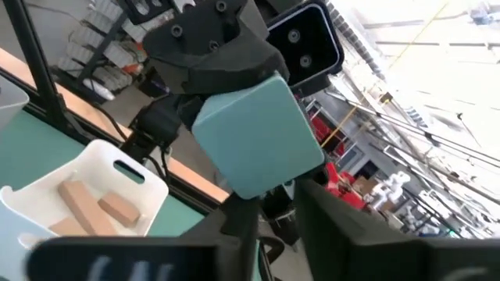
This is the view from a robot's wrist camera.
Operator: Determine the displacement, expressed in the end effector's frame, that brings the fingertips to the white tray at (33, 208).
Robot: left: 0.288 m, down: 0.136 m, forward: 0.174 m
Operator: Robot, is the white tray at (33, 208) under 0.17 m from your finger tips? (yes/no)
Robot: no
